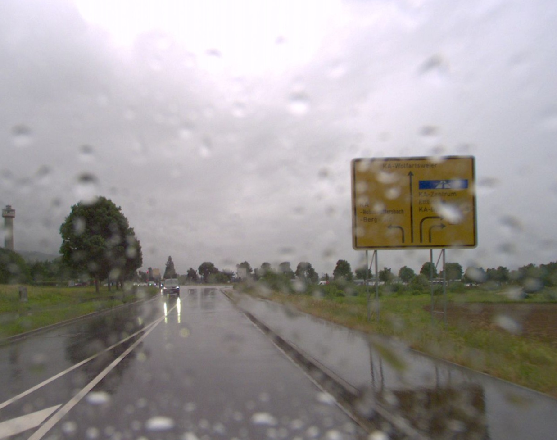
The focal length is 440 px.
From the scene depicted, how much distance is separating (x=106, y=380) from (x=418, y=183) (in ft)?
35.5

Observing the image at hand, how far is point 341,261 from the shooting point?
13822mm

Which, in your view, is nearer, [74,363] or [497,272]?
[74,363]

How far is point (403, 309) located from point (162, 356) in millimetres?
54408

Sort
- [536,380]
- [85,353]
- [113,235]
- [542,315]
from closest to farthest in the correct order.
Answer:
[536,380] < [85,353] < [113,235] < [542,315]

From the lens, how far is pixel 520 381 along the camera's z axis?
583 centimetres

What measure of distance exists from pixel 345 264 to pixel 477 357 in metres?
6.90

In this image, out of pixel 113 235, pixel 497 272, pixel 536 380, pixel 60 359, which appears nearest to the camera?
pixel 536 380

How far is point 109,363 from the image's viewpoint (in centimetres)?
724

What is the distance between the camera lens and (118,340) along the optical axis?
34.6 feet

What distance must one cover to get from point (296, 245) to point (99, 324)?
1407 cm

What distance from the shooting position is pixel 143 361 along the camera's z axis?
7.68 m

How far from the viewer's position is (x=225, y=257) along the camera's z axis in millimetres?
70765

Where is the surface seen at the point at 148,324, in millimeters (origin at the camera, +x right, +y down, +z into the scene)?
(-4590, 3613, 14512)

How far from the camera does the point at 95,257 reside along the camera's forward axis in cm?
4587

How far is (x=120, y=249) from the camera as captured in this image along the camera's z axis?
4730 centimetres

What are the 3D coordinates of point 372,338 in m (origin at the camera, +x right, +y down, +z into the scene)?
(2.11, 2.77, 10.50)

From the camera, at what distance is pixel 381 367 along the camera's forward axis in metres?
6.60

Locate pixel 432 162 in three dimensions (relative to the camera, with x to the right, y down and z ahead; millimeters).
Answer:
(4324, -1570, 14139)

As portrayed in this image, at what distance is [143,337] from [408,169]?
905 centimetres

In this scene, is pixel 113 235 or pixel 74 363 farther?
pixel 113 235

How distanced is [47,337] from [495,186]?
15500mm

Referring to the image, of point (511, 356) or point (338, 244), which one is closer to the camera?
point (511, 356)
